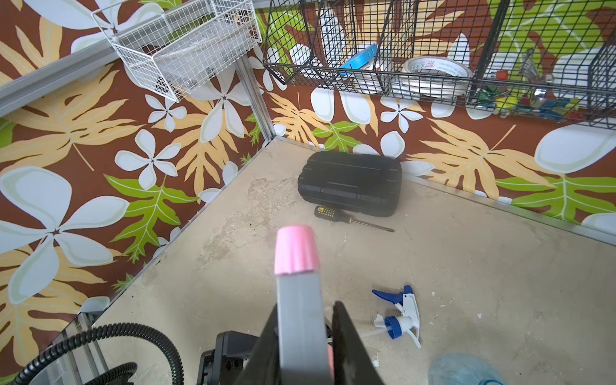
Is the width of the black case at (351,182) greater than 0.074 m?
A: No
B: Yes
B: Yes
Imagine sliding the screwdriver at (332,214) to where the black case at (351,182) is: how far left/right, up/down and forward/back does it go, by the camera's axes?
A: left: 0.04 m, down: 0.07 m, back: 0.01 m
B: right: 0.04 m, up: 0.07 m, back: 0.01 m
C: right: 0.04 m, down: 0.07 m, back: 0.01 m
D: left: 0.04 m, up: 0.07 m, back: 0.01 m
B: right: 0.04 m, up: 0.07 m, back: 0.01 m
